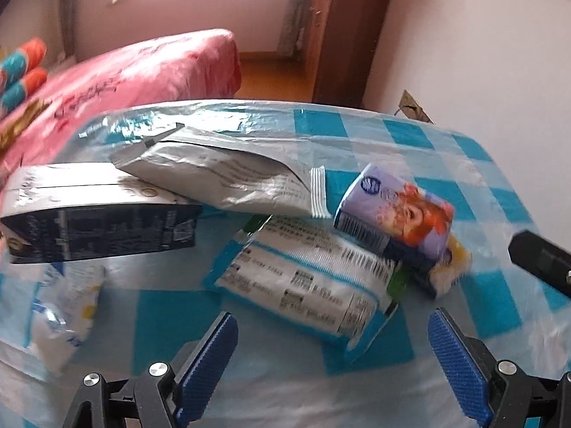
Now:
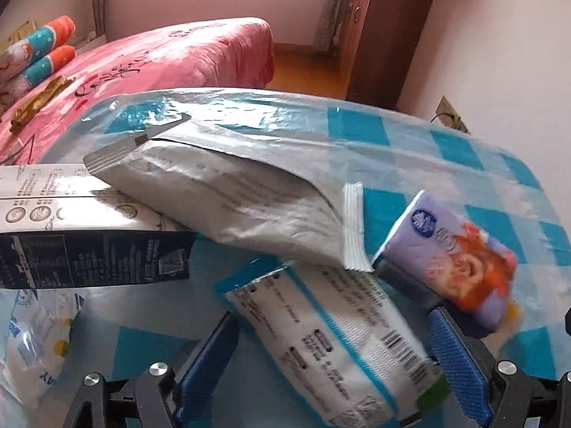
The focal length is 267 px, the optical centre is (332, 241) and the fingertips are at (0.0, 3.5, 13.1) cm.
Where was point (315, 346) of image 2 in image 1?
[302, 280]
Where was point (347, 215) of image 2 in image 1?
[312, 187]
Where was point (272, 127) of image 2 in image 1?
[249, 129]
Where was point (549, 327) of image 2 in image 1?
[503, 270]
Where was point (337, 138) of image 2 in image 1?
[303, 134]
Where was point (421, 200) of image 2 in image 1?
[369, 170]
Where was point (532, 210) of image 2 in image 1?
[482, 178]
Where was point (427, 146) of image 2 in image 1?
[381, 134]
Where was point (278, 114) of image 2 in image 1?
[252, 118]
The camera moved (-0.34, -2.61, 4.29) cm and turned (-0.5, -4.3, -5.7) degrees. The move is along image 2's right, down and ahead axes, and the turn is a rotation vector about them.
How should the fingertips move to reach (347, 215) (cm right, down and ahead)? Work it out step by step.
Same point in image 1: (312, 187)
Lens distortion: small
With the camera's turn undone = (312, 187) rotated by (0.5, 4.3, 5.7) degrees = (338, 184)
Disparity in y = 184 - 215 = -31 px
Pixels from centre = 184 - 241 = -57 px
Depth = (focal length * move down - pixels from centre * move ahead) / disparity = (267 * (-2.61) - (-57) * 4.29) / (-31) = (-696.87 - (-244.53)) / (-31) = -452.34 / (-31) = 14.6 cm
Right of the camera = (x - centre x) * depth / focal length = (347 - 332) * 14.6 / 267 = 0.8 cm
Down from the camera = (y - centre y) * depth / focal length = (215 - 241) * 14.6 / 267 = -1.4 cm
From the fingertips = (right, down, depth) - fingertips = (0.8, -1.4, 14.6) - (0.0, 3.5, 13.1) = (0.8, -4.9, 1.5) cm
Between the fingers? no
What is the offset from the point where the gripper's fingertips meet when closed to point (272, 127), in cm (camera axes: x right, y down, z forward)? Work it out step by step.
Same point in image 1: (249, 129)
Lens distortion: too large to triangulate
Depth by eye: about 21.0 cm
Right of the camera: about -5.1 cm
Down from the camera: about -9.8 cm
From the fingertips = (right, down, depth) - fingertips = (-5.1, -9.8, 21.0) - (0.0, 3.5, 13.1) = (-5.1, -13.3, 7.9) cm
Between the fingers? no
